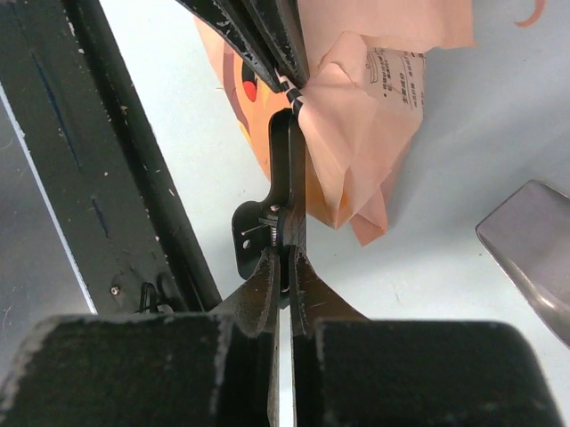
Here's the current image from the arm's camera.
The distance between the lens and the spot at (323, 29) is 14.4 cm.
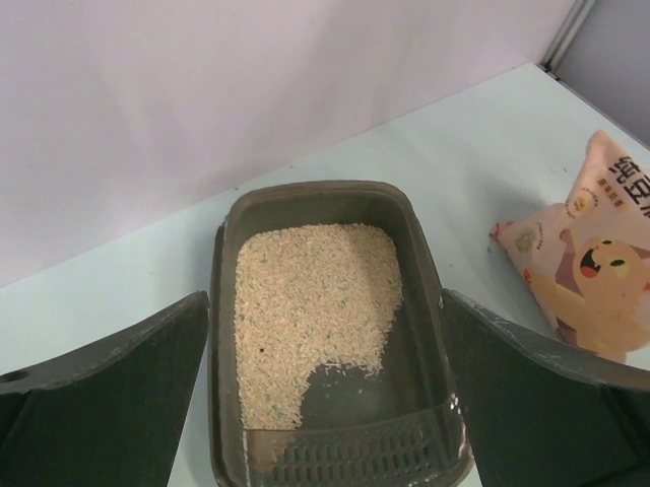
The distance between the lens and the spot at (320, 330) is 49.3 cm.
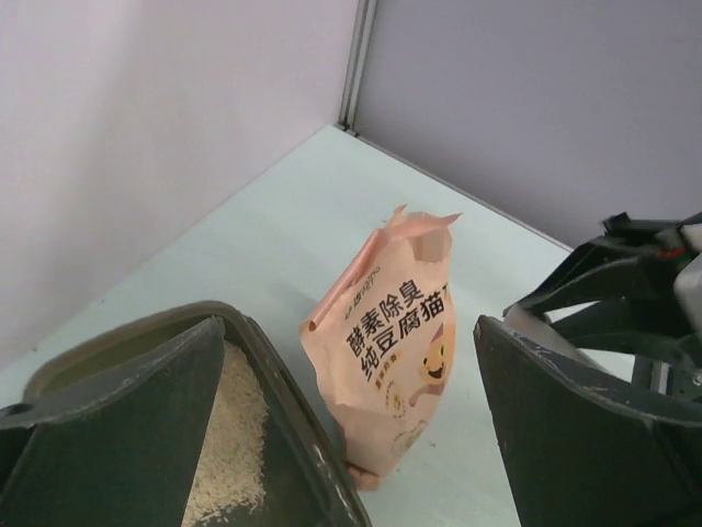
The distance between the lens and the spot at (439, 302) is 44.9 cm.
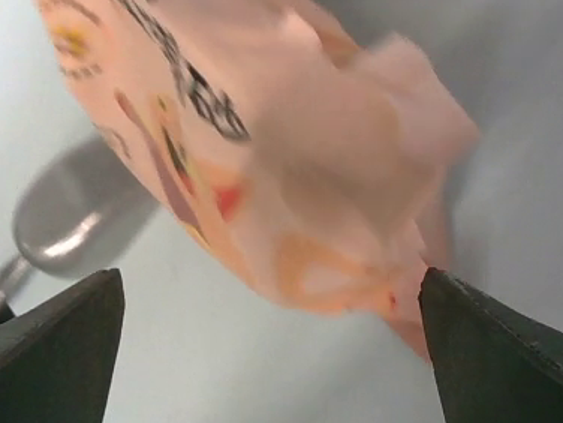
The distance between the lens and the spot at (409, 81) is 14.3 cm.
